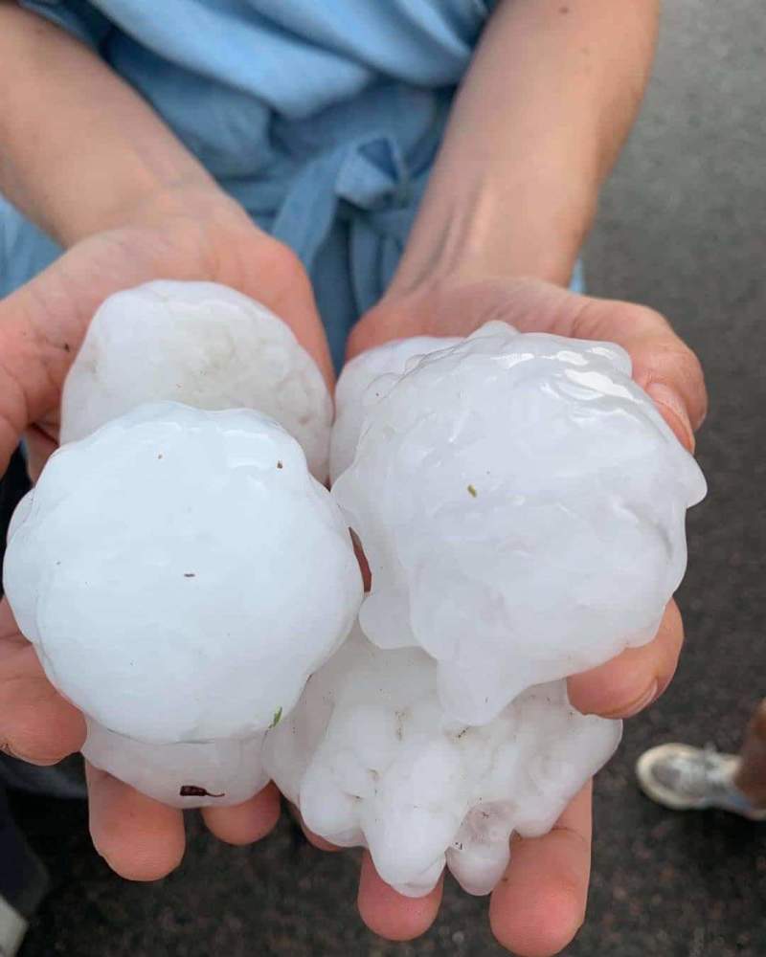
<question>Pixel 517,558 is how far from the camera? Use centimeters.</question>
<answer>33.1 centimetres</answer>
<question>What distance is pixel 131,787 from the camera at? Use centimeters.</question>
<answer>38.5 centimetres</answer>
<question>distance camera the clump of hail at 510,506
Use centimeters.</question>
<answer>33.1 centimetres</answer>
